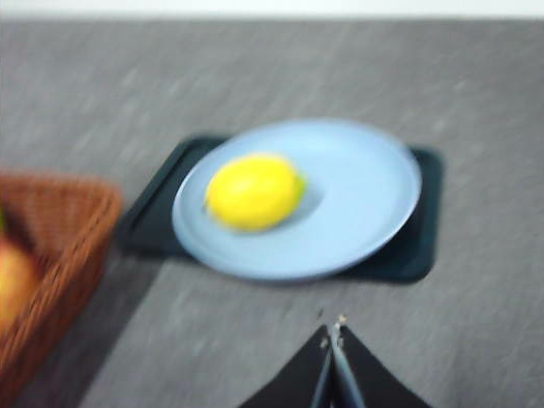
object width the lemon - 7.2 cm.
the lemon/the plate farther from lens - The plate.
